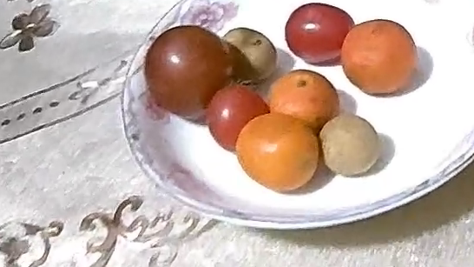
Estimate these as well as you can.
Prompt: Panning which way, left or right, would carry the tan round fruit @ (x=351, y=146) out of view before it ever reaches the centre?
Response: Left

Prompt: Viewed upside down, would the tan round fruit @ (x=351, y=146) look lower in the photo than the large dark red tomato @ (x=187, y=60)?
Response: No

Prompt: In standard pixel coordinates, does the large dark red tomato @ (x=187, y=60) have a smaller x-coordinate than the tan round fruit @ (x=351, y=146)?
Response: Yes

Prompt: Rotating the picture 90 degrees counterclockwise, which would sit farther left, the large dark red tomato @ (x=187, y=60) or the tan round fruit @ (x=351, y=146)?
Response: The large dark red tomato

